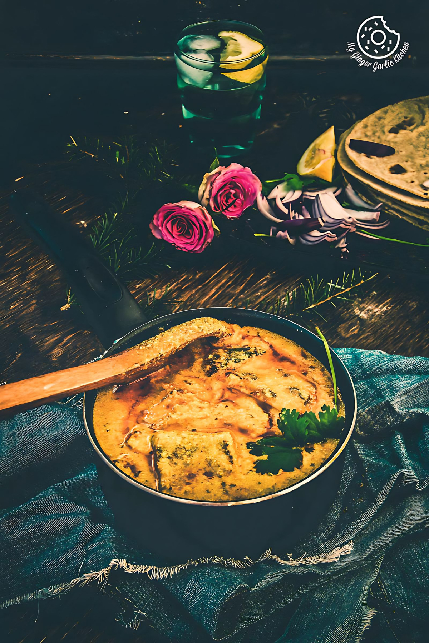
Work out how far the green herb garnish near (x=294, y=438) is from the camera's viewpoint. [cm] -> 48.5
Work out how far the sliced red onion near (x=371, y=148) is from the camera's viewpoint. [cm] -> 66.0
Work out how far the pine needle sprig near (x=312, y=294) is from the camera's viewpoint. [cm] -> 62.2
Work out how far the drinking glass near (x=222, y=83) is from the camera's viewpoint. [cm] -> 66.8
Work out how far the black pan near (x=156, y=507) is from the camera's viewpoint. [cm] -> 46.1
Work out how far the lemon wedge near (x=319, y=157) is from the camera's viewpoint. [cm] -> 66.3
